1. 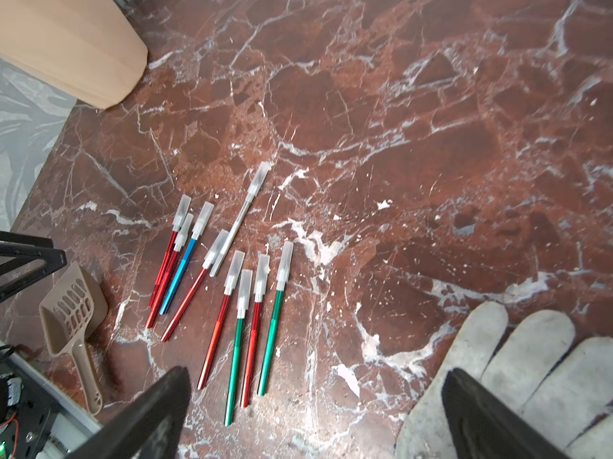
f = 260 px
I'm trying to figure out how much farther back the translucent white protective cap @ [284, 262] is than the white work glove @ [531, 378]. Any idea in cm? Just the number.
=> 9.6
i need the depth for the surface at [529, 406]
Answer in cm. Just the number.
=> 17.8
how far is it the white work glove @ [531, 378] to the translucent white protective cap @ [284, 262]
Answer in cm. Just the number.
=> 22.0
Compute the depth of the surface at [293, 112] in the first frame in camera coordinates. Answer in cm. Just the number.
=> 34.4
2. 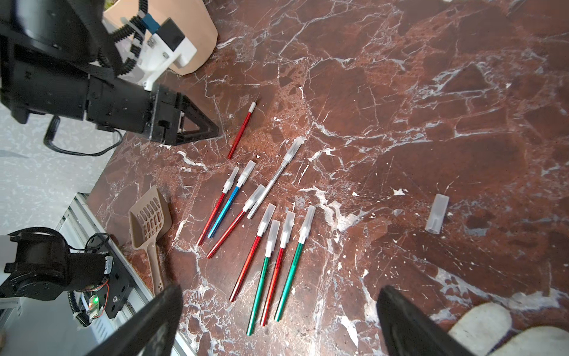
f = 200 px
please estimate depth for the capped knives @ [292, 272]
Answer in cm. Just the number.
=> 26.1
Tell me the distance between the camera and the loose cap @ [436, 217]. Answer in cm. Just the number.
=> 21.5
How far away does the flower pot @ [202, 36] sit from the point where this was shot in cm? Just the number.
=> 47.9
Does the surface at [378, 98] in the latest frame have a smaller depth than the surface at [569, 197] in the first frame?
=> nope
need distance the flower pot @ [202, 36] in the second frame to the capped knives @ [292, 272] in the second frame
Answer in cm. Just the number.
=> 52.4
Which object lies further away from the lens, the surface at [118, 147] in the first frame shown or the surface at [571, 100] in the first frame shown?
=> surface at [118, 147] in the first frame shown
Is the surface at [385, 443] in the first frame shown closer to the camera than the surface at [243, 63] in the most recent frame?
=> yep
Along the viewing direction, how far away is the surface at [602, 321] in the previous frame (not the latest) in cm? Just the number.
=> 18.0
